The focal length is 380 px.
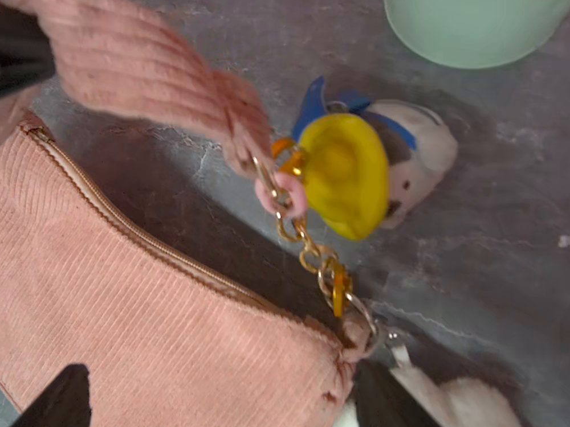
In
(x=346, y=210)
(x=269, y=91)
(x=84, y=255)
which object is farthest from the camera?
(x=269, y=91)

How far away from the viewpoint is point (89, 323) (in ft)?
0.711

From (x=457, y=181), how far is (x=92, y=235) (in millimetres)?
216

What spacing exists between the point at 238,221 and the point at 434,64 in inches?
6.28

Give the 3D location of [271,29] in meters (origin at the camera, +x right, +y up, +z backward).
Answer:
(-0.011, 0.130, -0.280)

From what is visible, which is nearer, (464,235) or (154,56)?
(154,56)

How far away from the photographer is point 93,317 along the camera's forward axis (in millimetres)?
216

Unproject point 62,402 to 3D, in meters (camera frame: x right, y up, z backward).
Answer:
(-0.047, -0.037, -0.078)

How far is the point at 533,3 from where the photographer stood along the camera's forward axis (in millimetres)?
205

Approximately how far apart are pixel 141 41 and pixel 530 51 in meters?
0.263

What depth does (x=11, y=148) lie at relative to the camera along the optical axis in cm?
20.6

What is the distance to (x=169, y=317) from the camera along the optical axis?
8.14 inches

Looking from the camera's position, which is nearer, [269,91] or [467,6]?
[467,6]

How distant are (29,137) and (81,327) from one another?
0.110 m

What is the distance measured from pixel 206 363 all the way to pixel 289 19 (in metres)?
0.226

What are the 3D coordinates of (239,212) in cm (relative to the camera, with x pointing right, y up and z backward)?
(-3.2, 0.2, -25.5)

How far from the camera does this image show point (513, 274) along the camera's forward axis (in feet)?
0.776

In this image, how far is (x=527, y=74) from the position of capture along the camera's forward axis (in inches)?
10.12

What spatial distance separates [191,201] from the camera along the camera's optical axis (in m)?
0.260

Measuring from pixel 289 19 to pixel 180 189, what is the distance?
0.472 ft

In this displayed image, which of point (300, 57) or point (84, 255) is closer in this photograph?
point (84, 255)

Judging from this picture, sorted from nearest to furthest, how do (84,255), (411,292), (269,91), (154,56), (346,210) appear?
1. (154,56)
2. (346,210)
3. (84,255)
4. (411,292)
5. (269,91)

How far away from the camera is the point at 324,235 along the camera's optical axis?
0.814ft
